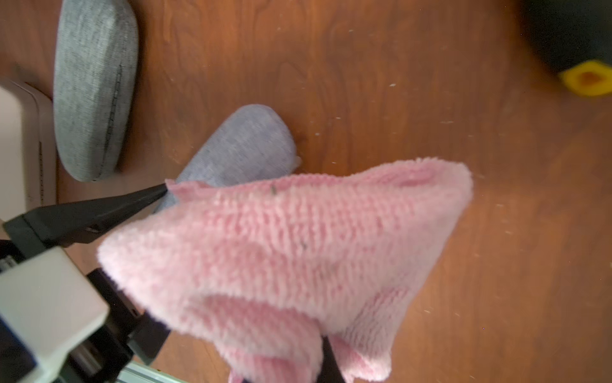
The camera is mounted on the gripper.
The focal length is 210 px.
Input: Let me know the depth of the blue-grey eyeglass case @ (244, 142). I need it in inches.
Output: Around 5.5 inches.
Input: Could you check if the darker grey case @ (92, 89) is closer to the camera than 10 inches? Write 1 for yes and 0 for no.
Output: 1
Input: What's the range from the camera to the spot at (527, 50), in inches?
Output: Around 4.5 inches.
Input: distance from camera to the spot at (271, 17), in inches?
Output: Around 5.8 inches.
